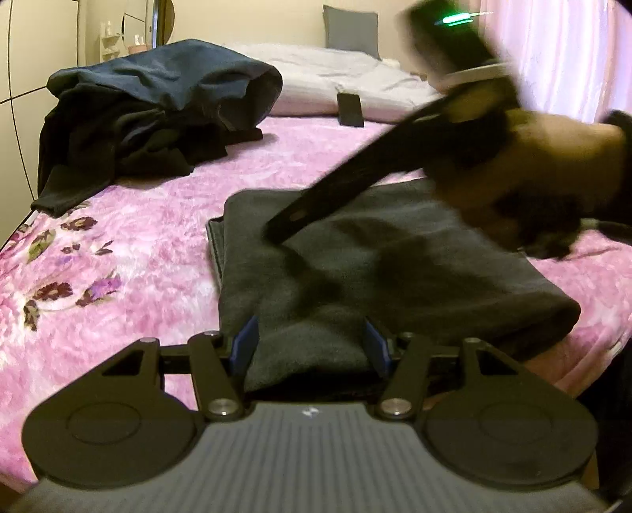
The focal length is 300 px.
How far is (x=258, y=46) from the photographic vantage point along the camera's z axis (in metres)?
1.385

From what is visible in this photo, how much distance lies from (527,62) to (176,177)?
2072mm

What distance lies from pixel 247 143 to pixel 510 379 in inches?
25.10

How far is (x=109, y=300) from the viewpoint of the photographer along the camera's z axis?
209 mm

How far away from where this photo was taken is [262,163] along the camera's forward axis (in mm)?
505

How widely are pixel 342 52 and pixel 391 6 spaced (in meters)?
0.861

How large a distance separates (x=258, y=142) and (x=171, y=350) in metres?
0.597

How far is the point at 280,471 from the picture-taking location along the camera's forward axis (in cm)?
4.2

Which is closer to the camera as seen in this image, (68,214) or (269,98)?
(68,214)

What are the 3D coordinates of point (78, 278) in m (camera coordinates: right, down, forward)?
(-0.227, 0.025, 0.225)

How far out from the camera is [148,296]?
21.9cm

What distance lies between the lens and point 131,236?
0.290 meters

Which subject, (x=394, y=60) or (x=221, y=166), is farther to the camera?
(x=394, y=60)

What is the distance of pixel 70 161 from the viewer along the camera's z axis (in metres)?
0.359

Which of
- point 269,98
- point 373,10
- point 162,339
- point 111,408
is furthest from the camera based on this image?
point 373,10

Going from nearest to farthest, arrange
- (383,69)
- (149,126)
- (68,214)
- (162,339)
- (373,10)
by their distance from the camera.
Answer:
(162,339), (68,214), (149,126), (383,69), (373,10)

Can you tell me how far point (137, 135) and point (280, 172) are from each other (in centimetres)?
25.0

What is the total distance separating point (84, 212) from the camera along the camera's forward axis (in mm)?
329

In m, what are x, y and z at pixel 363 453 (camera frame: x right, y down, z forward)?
(0.010, 0.039, 0.047)

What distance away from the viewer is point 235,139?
0.590 m

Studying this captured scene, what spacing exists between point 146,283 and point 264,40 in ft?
6.871

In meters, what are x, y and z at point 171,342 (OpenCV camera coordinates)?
(-0.097, 0.063, 0.186)
